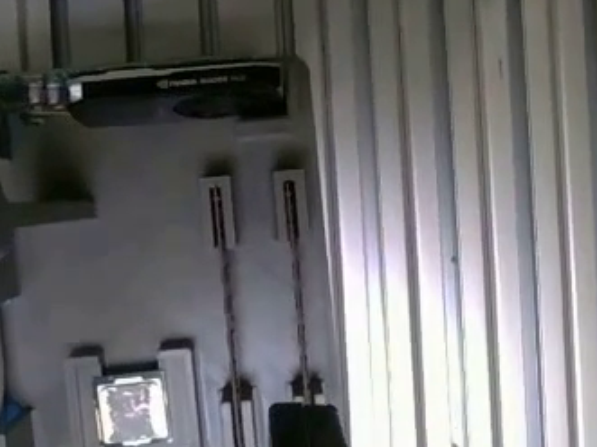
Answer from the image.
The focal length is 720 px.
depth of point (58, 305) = 36.0 cm.
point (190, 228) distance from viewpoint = 36.1 cm.
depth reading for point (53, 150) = 35.6 cm.
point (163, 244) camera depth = 36.1 cm.
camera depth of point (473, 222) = 37.6 cm.
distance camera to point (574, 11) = 37.3 cm.
